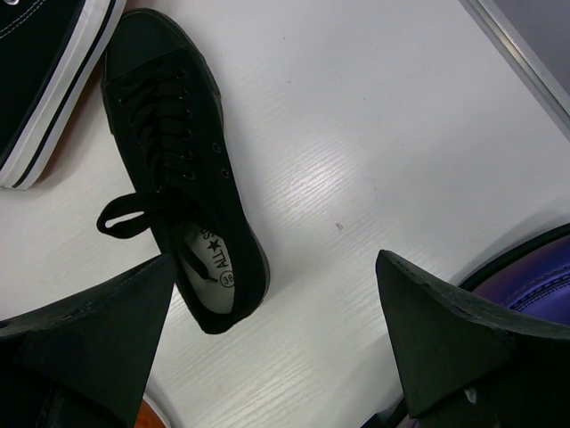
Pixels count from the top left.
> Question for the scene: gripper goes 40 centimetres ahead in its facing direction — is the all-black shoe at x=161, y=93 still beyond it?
No
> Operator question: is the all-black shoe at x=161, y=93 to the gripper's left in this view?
Yes
